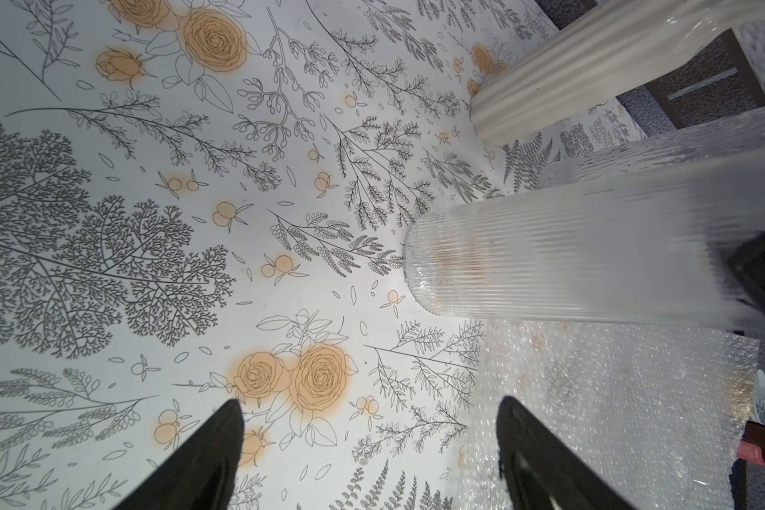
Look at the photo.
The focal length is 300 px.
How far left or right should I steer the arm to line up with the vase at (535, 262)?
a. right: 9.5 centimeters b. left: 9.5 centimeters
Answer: a
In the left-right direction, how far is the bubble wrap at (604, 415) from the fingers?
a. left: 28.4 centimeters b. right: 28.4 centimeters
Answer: b
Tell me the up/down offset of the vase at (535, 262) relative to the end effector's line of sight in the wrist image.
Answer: up: 0.2 centimeters
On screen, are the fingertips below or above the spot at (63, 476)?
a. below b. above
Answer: b
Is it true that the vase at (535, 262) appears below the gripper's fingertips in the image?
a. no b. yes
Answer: a
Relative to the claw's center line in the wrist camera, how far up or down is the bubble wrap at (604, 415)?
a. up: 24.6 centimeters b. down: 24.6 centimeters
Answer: b
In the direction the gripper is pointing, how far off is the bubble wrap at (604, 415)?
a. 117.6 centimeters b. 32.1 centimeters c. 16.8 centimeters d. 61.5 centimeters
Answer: c
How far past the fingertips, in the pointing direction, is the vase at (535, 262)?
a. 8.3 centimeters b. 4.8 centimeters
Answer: a
